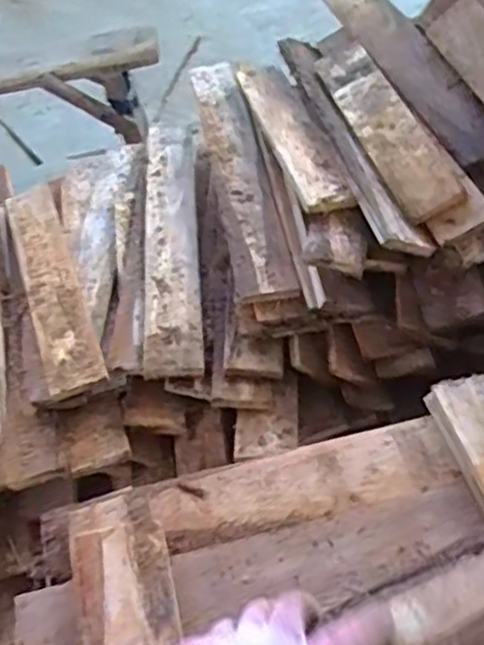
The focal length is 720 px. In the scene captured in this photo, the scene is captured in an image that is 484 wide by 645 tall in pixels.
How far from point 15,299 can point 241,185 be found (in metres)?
0.365

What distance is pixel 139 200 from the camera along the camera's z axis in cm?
106.7

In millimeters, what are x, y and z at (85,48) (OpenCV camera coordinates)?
(-386, -675, 1771)

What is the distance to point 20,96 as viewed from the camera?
2.260 m

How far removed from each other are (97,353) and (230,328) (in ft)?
0.565

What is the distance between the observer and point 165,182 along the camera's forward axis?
106.6cm

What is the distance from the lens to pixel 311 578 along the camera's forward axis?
0.575 m

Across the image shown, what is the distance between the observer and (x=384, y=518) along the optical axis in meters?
0.595

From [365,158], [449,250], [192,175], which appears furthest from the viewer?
[192,175]

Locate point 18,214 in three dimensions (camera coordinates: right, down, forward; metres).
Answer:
(-0.348, -0.168, 1.125)

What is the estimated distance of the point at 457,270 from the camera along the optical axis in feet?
2.638

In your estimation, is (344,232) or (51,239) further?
(51,239)

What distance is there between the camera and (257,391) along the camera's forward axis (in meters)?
0.853

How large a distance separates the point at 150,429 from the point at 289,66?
546 mm

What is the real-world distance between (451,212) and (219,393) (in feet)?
1.121

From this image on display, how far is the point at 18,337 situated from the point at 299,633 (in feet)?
2.191

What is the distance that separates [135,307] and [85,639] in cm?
47.1

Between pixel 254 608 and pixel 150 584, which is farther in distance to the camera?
pixel 150 584

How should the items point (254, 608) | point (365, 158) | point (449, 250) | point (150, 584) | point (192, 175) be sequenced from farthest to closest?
point (192, 175), point (365, 158), point (449, 250), point (150, 584), point (254, 608)

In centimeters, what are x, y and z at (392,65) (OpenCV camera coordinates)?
(20.1, -34.4, 95.8)

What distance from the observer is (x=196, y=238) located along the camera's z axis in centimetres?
100.3

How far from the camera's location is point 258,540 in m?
0.599

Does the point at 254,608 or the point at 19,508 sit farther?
the point at 19,508
